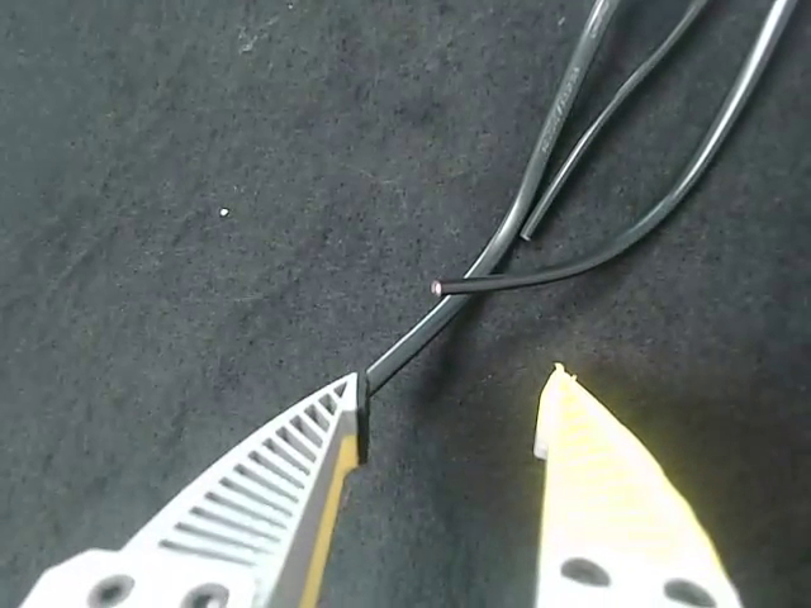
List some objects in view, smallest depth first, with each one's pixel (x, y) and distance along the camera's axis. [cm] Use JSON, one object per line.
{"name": "black cable", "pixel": [768, 37], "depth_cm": 13.0}
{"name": "black cable", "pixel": [406, 352], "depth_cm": 14.6}

